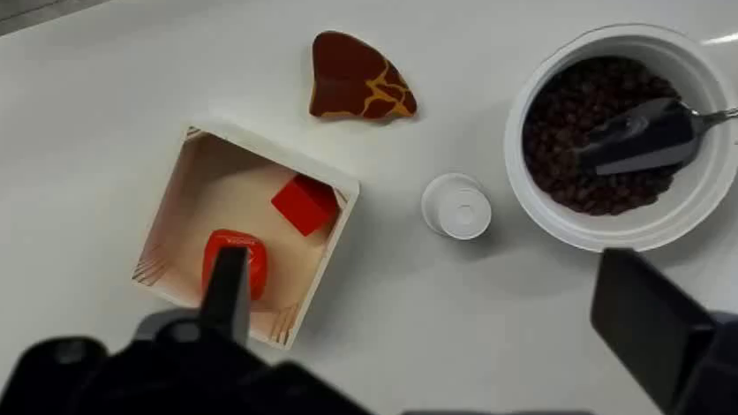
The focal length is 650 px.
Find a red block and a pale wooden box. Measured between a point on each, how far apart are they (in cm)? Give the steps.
Red block: pixel (303, 201), depth ≈ 48.0 cm
Pale wooden box: pixel (232, 170), depth ≈ 51.8 cm
Difference in the image plane ≈ 6.1 cm
Depth difference = 51.8 - 48.0 = 3.8 cm
Straight-line distance = √(difference in the image plane² + depth difference²) = √(6.1² + 3.8²) = 7.2 cm
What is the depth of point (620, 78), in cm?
46.8
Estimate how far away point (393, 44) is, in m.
0.49
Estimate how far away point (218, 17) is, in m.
0.50
